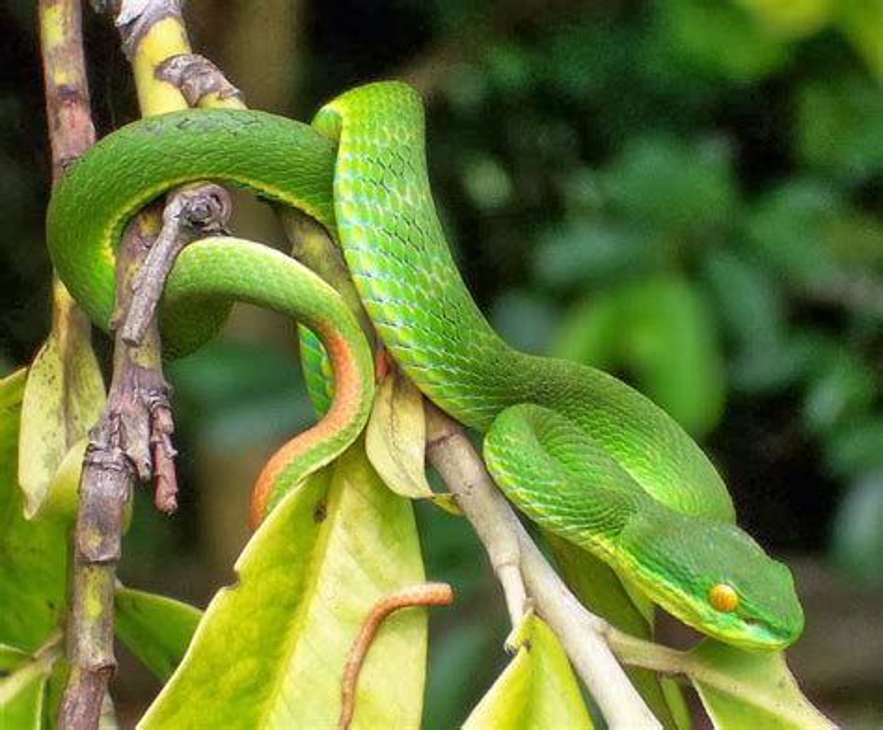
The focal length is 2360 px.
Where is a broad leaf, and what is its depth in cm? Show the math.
Pixel: (56, 408)
Edges: (28, 516), (79, 330)
Size in pixels = sqrt((79 - 28)^2 + (516 - 330)^2) = 193 px
True size: about 3.6 cm
Depth = focal length * true size / size in pixels = 2360 * 3.6 / 193 = 44.0 cm
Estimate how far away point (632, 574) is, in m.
0.453
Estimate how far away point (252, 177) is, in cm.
45.7
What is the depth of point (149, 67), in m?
0.448
